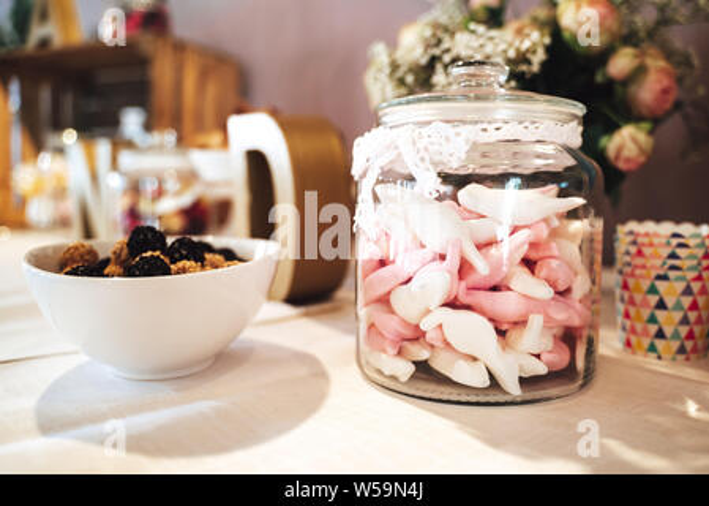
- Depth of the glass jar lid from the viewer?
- 0.435 m
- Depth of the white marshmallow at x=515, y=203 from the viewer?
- 0.433 m
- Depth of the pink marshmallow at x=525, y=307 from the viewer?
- 0.426 m
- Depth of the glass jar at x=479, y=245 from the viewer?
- 0.437 m
